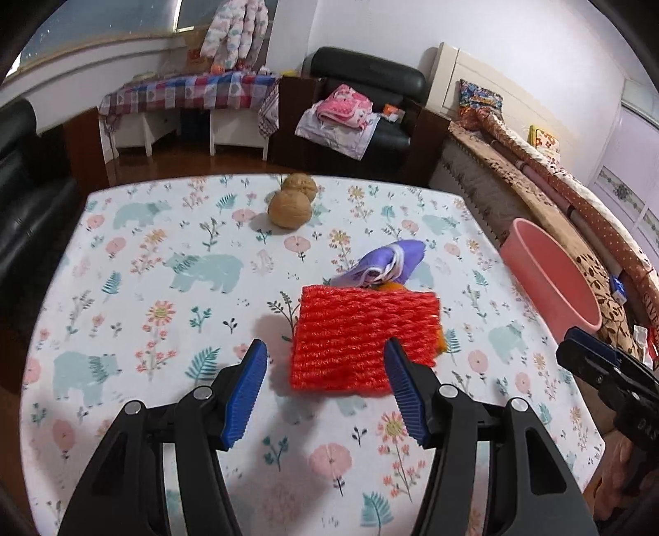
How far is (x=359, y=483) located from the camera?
0.345 ft

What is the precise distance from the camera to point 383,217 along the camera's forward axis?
0.28 m

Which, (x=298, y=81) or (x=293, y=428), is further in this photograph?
(x=298, y=81)

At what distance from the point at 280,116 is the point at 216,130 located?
440 millimetres

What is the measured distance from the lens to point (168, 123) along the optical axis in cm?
133.7

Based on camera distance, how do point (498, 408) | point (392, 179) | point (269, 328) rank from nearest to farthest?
point (498, 408), point (269, 328), point (392, 179)

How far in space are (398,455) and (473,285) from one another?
7.43 inches

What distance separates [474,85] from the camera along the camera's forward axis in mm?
1186

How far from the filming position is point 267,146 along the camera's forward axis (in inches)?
51.17

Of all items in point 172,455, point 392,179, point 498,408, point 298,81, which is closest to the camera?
point 498,408

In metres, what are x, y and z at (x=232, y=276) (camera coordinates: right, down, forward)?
(-0.071, -0.002, 0.181)

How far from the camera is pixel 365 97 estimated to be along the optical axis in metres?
1.23

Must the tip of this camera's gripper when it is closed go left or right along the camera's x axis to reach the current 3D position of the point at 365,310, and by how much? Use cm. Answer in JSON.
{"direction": "right", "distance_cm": 2.2}

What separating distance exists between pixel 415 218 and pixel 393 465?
0.26 m

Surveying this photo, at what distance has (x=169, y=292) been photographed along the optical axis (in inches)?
6.27

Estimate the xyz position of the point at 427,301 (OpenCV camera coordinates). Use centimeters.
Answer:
(6.2, 1.3, 15.0)

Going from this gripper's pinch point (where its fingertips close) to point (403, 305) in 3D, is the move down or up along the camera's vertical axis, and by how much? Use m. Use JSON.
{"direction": "up", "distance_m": 0.019}

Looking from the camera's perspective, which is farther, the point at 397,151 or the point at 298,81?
the point at 397,151

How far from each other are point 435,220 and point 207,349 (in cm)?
29.2

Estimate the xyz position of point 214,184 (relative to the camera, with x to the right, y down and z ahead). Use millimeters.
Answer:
(-122, -103, 242)

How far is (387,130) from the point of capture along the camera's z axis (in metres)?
1.16

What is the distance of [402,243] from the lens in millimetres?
196

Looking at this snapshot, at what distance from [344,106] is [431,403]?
4.417ft

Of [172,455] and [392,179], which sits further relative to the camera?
[392,179]

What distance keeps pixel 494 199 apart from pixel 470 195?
0.590 feet

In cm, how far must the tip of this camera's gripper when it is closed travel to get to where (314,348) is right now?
0.9

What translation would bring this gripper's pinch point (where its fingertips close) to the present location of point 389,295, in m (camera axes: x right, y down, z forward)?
(0.038, -0.026, 0.019)
